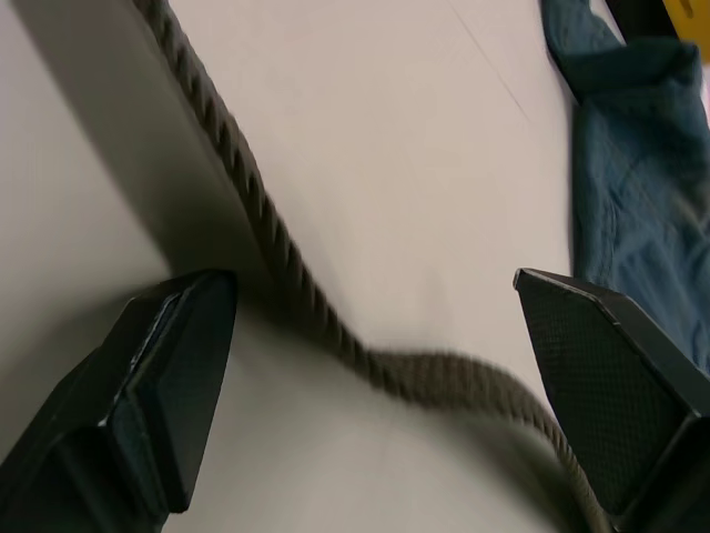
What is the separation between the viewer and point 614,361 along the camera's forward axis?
6.7 cm

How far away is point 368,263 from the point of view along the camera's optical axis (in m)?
0.123

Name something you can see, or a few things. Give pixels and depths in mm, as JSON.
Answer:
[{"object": "strap", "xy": [301, 289], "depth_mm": 95}]

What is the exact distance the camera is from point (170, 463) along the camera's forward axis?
6.4cm

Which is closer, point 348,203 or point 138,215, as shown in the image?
point 138,215

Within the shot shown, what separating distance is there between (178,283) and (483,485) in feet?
0.351

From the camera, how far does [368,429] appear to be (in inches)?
4.21

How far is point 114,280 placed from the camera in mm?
83

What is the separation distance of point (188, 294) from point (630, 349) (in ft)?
0.228

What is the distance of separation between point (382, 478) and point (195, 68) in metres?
0.102

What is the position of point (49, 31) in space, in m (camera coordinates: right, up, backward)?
(-0.059, 0.046, -0.084)

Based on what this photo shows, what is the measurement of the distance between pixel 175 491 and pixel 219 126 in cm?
6.4

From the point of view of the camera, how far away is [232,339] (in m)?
0.093

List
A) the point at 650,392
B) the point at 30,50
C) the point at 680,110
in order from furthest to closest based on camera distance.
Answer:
the point at 680,110 > the point at 30,50 > the point at 650,392

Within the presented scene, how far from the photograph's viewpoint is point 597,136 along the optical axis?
29.5cm

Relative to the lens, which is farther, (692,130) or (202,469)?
(692,130)

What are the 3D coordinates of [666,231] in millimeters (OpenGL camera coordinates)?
(230, 26, -312)

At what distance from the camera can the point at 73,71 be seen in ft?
0.280
